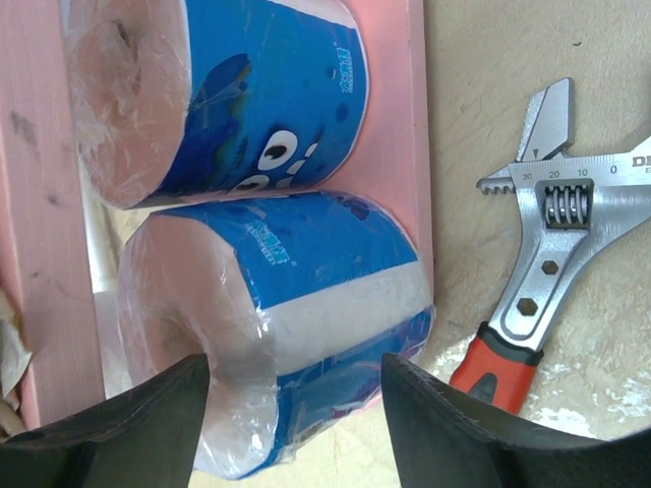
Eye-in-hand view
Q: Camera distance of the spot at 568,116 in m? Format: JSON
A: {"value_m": 0.182}
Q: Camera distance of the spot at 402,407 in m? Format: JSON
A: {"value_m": 0.111}
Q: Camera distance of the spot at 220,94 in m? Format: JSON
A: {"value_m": 0.154}
